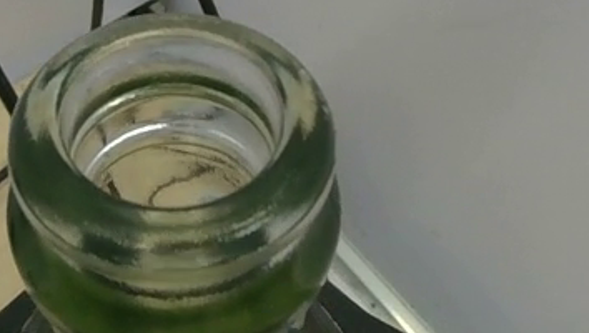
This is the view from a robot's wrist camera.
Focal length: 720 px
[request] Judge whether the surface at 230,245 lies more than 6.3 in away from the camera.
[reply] No
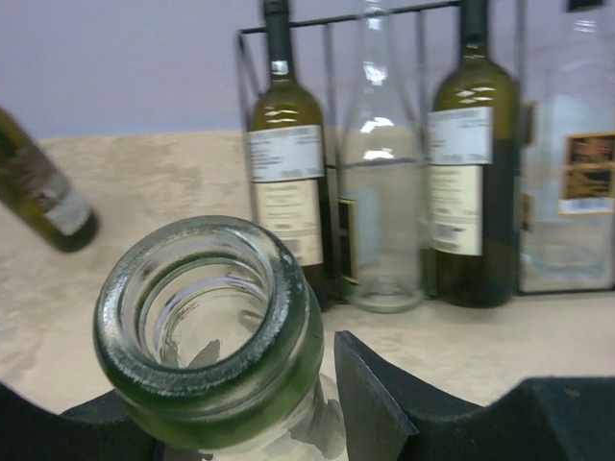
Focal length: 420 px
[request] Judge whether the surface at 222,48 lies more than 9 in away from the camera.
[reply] Yes
